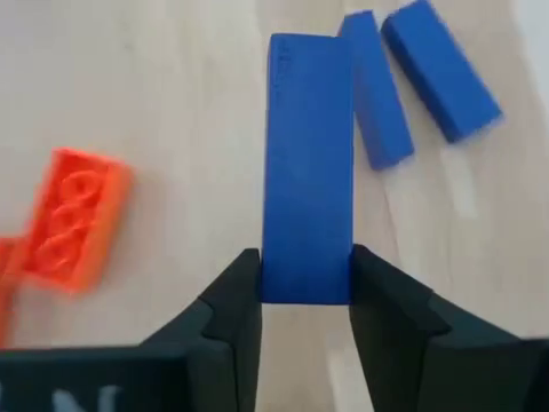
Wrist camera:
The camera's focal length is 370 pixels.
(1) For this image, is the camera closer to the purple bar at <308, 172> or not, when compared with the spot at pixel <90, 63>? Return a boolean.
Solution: True
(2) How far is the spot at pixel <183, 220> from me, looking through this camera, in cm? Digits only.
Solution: 19.4
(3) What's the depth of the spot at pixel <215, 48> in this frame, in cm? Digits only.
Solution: 20.8
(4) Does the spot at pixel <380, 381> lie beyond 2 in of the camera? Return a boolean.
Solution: True
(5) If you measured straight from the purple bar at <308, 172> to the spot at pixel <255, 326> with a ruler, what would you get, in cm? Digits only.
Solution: 4.2
